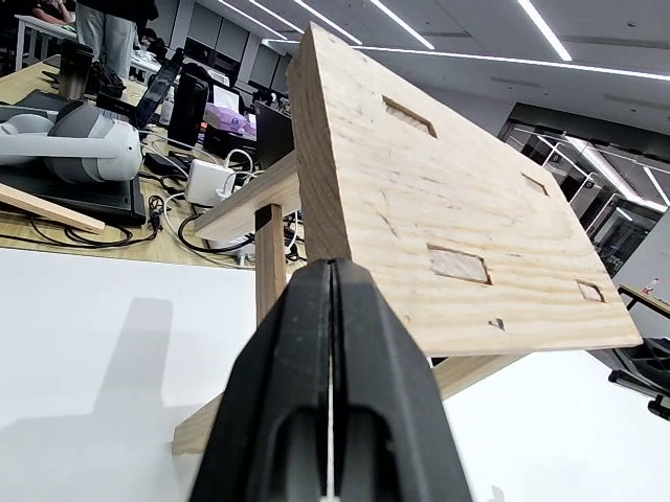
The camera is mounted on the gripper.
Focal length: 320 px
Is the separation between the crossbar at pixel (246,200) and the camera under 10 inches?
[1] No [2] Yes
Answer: [2]
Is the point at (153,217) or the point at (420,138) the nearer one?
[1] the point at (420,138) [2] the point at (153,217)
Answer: [1]
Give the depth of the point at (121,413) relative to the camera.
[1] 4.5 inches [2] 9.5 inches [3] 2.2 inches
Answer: [2]
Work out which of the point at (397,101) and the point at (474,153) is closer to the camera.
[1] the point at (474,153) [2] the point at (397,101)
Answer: [2]
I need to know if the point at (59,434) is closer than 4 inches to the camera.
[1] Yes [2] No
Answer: [2]
